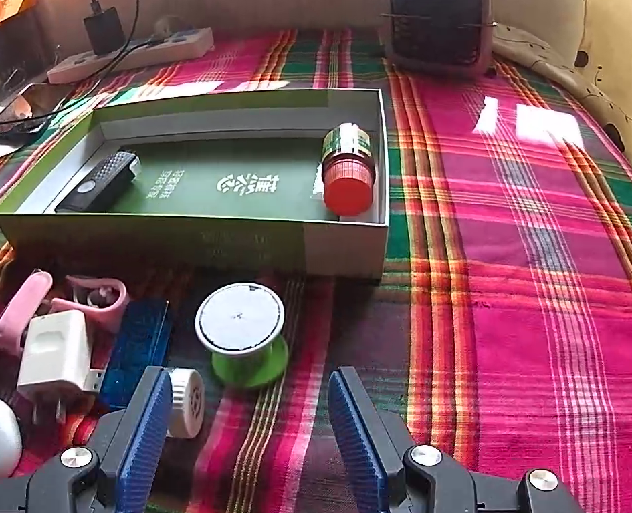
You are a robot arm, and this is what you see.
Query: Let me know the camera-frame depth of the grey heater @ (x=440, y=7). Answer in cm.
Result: 34.5 centimetres
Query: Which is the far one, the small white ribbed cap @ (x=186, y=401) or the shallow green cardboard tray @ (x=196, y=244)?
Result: The shallow green cardboard tray
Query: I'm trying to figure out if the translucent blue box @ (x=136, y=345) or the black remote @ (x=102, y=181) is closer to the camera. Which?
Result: The translucent blue box
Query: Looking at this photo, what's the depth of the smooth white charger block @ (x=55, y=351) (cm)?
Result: 15.3 centimetres
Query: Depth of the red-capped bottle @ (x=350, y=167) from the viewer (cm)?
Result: 21.9 centimetres
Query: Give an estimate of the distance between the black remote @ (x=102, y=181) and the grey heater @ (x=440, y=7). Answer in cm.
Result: 35.0 centimetres
